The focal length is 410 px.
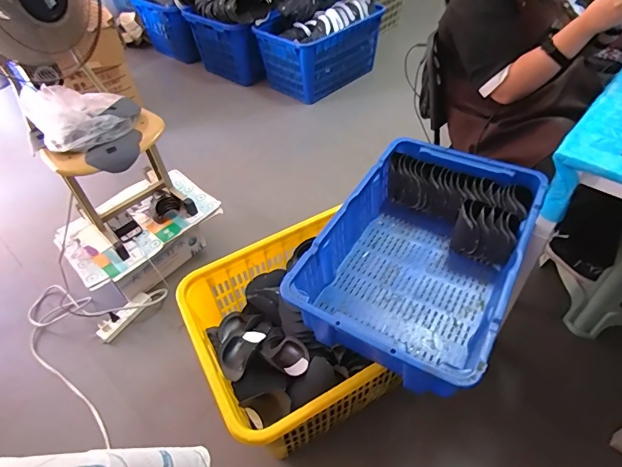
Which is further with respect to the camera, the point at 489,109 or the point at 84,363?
the point at 84,363

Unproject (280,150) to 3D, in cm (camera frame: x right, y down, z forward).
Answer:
(-16.2, -44.4, 216.0)

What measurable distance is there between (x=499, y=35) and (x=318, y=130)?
1181 mm

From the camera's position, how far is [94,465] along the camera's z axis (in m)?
0.251

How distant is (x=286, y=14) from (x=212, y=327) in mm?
2042

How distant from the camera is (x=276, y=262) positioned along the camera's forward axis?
1.260 meters

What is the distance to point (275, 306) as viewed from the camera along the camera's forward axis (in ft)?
3.773

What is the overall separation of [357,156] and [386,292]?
3.591ft

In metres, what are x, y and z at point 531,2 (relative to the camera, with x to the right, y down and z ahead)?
(0.563, -0.590, 1.035)

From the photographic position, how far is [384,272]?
1.097m

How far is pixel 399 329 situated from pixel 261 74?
2.049 metres

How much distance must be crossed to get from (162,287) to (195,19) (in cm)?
180.4

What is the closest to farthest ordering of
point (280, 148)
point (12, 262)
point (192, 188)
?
point (192, 188)
point (12, 262)
point (280, 148)

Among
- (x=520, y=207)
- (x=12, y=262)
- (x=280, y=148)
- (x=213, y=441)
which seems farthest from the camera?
(x=280, y=148)

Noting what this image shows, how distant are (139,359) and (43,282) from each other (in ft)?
1.790

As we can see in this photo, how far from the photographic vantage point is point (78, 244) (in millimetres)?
1485

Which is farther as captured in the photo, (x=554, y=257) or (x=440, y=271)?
(x=554, y=257)

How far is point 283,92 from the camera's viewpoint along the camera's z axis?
2.548m

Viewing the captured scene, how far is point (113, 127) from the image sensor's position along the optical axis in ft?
4.033

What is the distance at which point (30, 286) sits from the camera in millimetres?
1617

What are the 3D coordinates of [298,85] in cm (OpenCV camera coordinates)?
(-7.5, -89.4, 245.6)

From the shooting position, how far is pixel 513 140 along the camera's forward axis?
3.795 feet

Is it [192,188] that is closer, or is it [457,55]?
[457,55]
